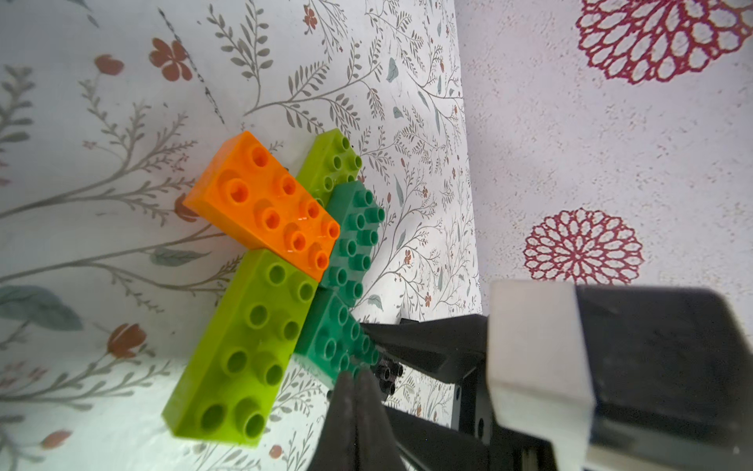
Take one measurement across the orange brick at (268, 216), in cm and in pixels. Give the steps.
Physical size: about 3.4 cm
Edge pixels: (247, 247), (294, 179)
Size in pixels = sqrt((294 - 247)^2 + (247 - 179)^2) = 83 px
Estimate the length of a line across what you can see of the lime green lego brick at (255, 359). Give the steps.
Physical size: about 3.4 cm
Edge pixels: (205, 333), (282, 374)
Size in pixels = sqrt((282 - 205)^2 + (374 - 333)^2) = 87 px
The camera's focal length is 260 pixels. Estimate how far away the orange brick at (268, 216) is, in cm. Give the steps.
Distance = focal length * physical size / size in pixels = 260 * 3.4 / 83 = 10.7 cm
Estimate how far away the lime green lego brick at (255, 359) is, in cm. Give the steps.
Distance = focal length * physical size / size in pixels = 260 * 3.4 / 87 = 10.2 cm
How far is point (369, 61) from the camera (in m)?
0.234
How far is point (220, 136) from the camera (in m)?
0.125
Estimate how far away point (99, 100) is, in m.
0.093
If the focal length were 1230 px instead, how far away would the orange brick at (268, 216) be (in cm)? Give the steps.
Distance = focal length * physical size / size in pixels = 1230 * 3.4 / 83 = 50.4 cm
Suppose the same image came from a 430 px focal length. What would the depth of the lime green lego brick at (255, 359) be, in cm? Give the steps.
Distance = focal length * physical size / size in pixels = 430 * 3.4 / 87 = 16.8 cm
